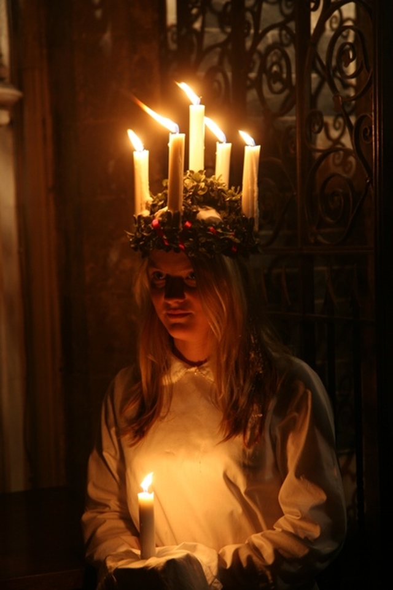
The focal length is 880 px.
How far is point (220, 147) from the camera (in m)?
2.521
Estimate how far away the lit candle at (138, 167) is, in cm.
251.0
